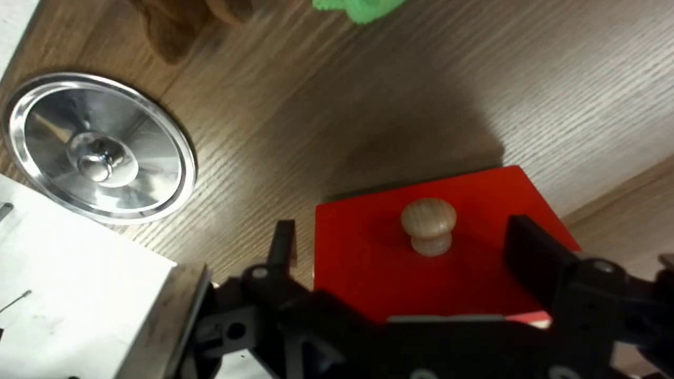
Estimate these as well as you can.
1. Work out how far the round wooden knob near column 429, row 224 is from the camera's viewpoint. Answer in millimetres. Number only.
167
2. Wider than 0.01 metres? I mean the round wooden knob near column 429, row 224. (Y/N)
Y.
